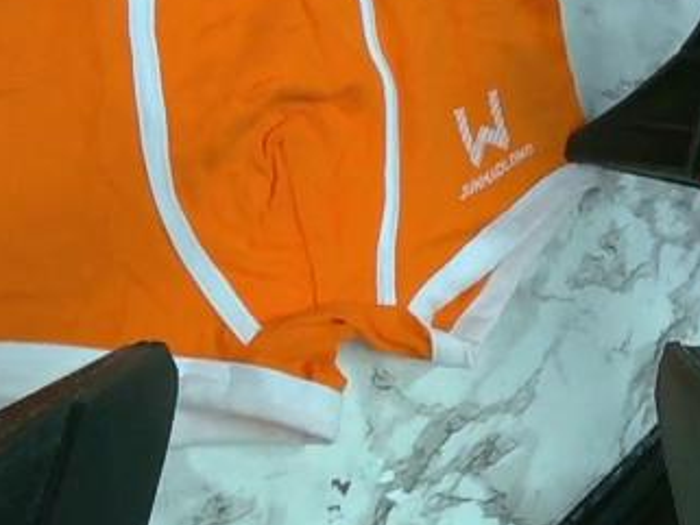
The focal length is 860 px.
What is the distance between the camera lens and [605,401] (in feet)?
1.58

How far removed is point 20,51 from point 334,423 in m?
0.16

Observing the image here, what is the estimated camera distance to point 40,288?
0.872 feet

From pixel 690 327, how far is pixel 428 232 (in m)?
0.27

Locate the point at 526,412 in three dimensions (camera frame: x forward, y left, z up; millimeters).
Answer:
(433, -91, -77)

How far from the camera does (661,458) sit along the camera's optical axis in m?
0.51

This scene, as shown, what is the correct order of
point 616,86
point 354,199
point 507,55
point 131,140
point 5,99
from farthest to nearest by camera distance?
point 616,86 → point 507,55 → point 354,199 → point 131,140 → point 5,99

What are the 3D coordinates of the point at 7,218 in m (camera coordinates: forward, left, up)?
(0.261, 0.099, 0.013)

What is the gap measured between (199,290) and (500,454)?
19.0cm

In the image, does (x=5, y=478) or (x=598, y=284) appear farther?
(x=598, y=284)

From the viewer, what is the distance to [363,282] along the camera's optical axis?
350 millimetres

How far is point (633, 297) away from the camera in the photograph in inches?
20.09

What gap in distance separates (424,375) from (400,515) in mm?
61

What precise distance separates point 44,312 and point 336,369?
0.345 feet

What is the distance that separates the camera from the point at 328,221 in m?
0.34

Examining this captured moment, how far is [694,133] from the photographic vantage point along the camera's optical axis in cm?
39.7

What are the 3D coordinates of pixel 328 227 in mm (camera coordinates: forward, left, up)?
(341, 8, 14)

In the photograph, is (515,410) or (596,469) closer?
(515,410)

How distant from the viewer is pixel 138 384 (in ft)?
0.44

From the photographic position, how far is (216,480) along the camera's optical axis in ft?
1.02

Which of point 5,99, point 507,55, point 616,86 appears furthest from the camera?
point 616,86

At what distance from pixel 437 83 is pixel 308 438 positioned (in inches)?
6.76
